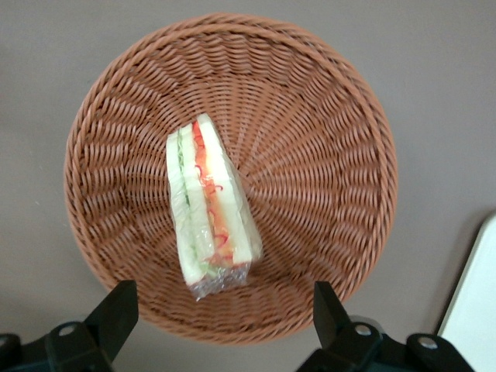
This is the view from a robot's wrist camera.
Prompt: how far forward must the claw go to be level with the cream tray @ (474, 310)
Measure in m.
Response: 0.157 m

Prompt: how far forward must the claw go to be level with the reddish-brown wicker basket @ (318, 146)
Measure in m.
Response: 0.151 m

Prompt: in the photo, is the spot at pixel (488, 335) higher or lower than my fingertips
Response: lower

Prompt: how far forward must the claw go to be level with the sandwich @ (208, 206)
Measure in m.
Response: 0.063 m

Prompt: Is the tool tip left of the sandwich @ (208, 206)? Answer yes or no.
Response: no

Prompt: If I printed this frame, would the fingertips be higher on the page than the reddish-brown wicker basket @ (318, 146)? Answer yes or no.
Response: no

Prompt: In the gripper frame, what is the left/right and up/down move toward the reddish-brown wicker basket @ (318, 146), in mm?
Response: 82 mm right, then 72 mm up

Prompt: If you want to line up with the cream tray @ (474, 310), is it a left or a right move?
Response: right

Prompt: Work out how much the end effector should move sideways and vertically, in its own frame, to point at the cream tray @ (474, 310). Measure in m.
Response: 0.267 m right, then 0.112 m down

